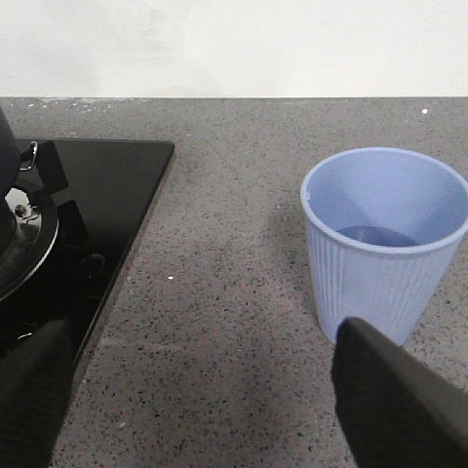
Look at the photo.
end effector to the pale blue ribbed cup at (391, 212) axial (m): 0.165
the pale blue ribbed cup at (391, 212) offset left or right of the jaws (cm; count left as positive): -10.8
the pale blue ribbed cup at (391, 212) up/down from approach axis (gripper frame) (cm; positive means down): 2.1
